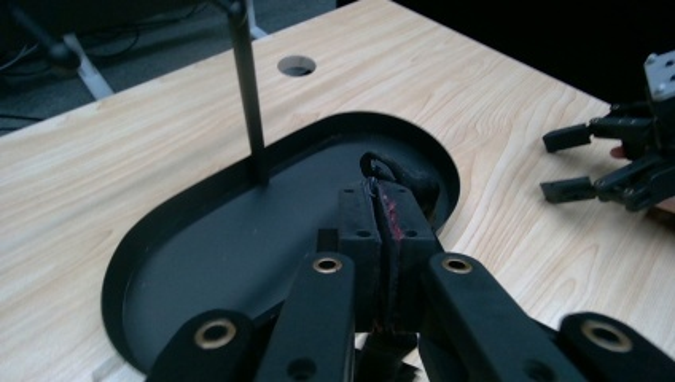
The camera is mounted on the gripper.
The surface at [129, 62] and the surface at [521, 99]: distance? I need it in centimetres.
163 centimetres
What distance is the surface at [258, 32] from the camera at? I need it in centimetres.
166 centimetres
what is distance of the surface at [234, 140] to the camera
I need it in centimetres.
35 centimetres
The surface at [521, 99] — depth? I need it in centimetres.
43 centimetres
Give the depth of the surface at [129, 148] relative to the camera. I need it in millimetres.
339 millimetres
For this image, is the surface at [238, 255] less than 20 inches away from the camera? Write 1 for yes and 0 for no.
1
